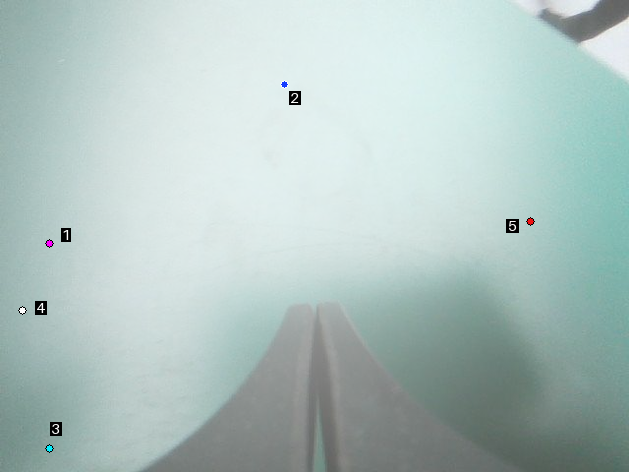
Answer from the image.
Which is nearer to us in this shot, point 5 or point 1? Point 1.
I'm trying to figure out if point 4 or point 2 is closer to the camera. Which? Point 4.
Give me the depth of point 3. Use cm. 24.2cm.
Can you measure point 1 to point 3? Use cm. 10.3cm.
